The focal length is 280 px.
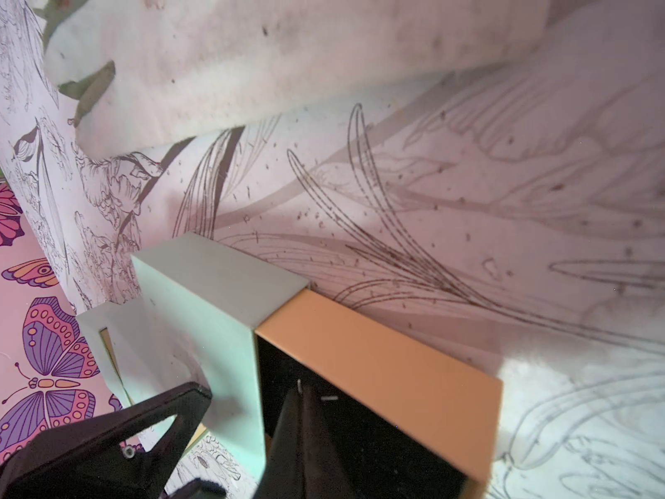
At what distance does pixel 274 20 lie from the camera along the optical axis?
0.08 meters

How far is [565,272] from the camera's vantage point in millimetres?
75

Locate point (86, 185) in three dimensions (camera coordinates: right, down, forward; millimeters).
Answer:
(-228, -55, 235)

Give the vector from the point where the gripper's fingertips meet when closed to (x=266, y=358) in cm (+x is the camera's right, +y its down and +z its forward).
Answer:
(-1.5, -1.0, 1.0)

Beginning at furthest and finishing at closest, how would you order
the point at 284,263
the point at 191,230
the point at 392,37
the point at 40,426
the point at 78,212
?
1. the point at 40,426
2. the point at 78,212
3. the point at 191,230
4. the point at 284,263
5. the point at 392,37

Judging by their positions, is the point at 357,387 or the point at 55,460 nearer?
the point at 357,387

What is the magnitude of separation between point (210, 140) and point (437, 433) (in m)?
0.13

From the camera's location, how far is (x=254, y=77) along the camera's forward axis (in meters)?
0.09

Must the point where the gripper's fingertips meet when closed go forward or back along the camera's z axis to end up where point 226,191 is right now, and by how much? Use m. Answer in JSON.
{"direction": "forward", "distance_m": 0.036}

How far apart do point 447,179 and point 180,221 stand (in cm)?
15.0

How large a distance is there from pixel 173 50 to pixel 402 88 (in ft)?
0.31

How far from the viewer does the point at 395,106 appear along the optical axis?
0.08 metres

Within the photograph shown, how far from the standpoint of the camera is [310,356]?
0.294 feet

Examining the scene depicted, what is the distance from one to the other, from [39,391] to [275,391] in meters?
0.68

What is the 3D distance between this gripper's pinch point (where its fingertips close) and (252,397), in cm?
2.8

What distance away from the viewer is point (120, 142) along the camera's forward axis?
157 millimetres

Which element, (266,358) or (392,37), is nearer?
(392,37)

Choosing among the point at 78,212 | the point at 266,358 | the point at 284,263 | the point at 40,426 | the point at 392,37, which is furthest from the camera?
the point at 40,426

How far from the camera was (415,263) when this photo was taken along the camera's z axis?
94 millimetres

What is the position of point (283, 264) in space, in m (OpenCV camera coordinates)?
(-0.023, 0.006, 0.127)

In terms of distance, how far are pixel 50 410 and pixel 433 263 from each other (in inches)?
29.89

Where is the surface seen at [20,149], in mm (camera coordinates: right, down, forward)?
(-413, -124, 324)

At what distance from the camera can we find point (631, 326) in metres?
0.07

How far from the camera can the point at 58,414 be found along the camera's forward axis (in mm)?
498

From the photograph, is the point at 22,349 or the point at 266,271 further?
the point at 22,349

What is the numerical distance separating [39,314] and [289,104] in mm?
733

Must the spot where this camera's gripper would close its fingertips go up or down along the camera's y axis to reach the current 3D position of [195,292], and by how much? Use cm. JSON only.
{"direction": "up", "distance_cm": 3.3}
